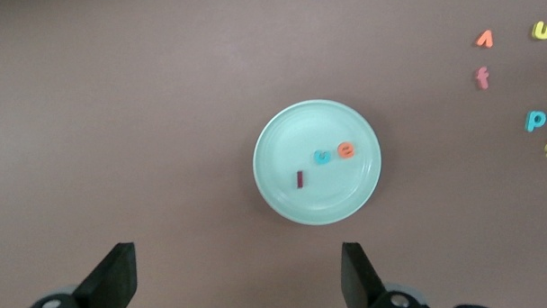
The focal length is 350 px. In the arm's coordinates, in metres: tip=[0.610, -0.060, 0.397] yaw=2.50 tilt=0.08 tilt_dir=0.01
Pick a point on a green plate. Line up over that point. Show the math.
Green plate: at (337, 185)
Where the gripper would land: (271, 125)
Error right in the image ≈ 0.104 m
Error up in the image ≈ -0.103 m
Image right, in the arm's axes = (cos(yaw), sin(yaw)) = (cos(2.50), sin(2.50)) = (-0.801, 0.598)
Image up, in the arm's axes = (-sin(yaw), cos(yaw)) = (-0.598, -0.801)
Move = error right · image right + error up · image up = 0.104 · (-0.801, 0.598) + (-0.103) · (-0.598, -0.801) = (-0.022, 0.145) m
New position = tip + move = (0.610, -0.060) + (-0.022, 0.145) = (0.588, 0.085) m
Length of the move = √((-0.022)² + 0.145²) = 0.147 m
Lined up before moving (within 0.02 m)? 0.147 ≥ 0.02, so no
